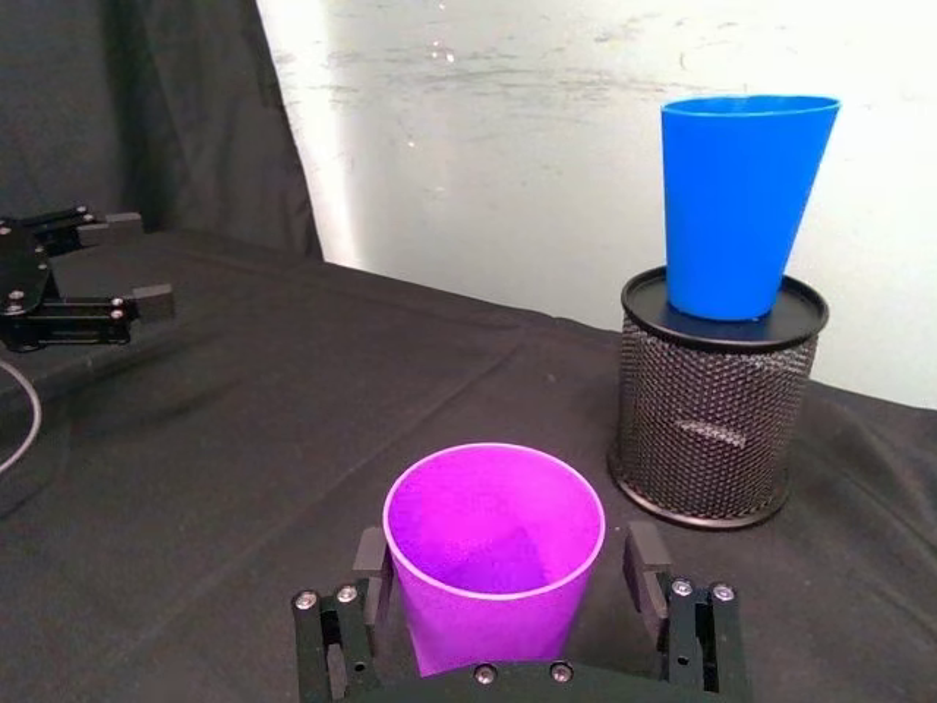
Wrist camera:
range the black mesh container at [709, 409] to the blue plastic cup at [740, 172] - 3.7 in
